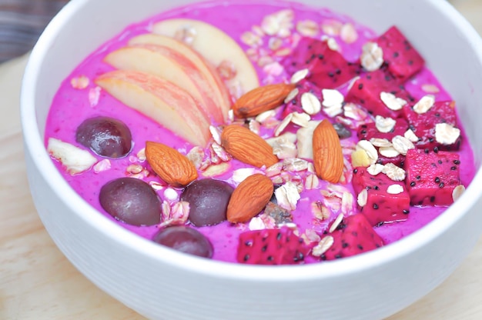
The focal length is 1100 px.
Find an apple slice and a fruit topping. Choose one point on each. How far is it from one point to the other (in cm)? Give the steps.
Apple slice: at (167, 71), depth ≈ 40.5 cm
Fruit topping: at (159, 102), depth ≈ 39.2 cm
Difference across the image ≈ 1.2 cm
Depth difference = 40.5 − 39.2 = 1.3 cm
Straight-line distance = √(difference across the image² + depth difference²) = √(1.2² + 1.3²) = 1.8 cm
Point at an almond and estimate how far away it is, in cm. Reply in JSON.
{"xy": [327, 152], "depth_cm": 38.1}
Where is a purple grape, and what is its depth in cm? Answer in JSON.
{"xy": [131, 201], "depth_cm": 36.0}
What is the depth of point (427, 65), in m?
0.43
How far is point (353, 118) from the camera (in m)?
0.40
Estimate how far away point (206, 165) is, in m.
0.38
